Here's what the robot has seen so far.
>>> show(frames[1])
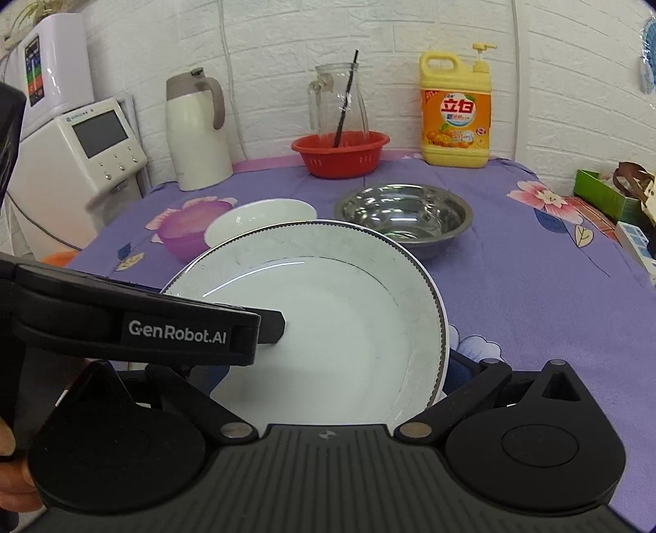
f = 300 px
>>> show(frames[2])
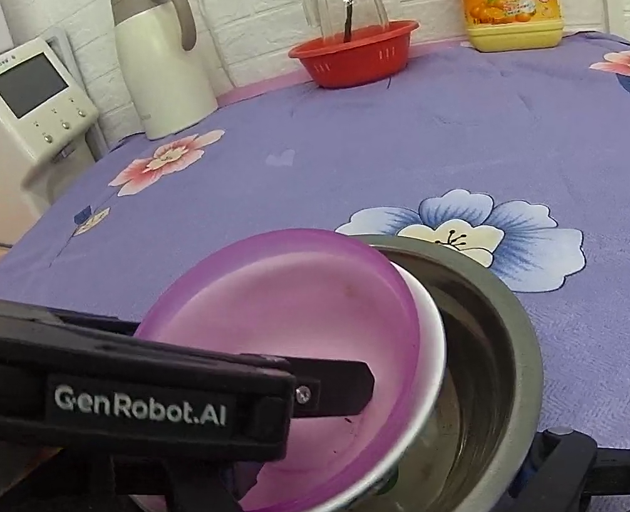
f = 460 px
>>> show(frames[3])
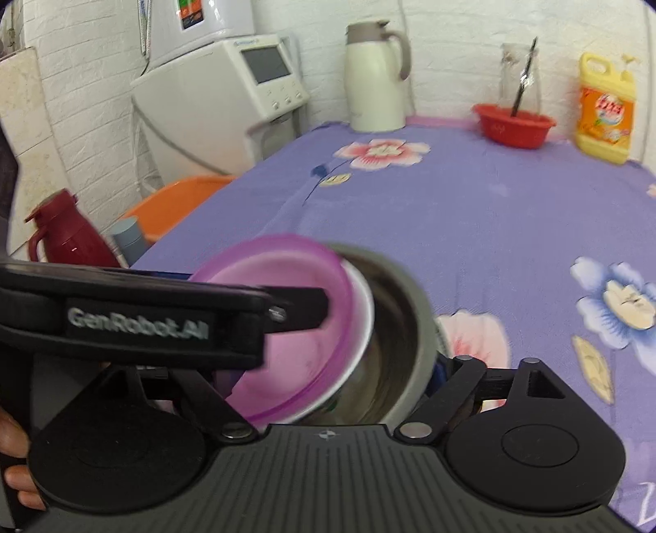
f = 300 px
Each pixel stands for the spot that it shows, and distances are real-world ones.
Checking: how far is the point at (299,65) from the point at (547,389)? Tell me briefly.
Around 85.9 cm.

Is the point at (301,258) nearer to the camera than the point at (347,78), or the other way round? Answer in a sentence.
That would be the point at (301,258).

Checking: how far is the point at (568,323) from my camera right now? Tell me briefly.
17.6 cm.

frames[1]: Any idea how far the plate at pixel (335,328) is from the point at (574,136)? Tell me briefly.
~84.5 cm

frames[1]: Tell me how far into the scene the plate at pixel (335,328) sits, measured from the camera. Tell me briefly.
15.5 cm.

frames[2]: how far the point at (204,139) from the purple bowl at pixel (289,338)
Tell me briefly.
Approximately 48.4 cm.

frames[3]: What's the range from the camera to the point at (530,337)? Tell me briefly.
17.6 cm.

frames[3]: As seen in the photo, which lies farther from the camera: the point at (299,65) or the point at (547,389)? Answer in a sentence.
The point at (299,65) is further away.

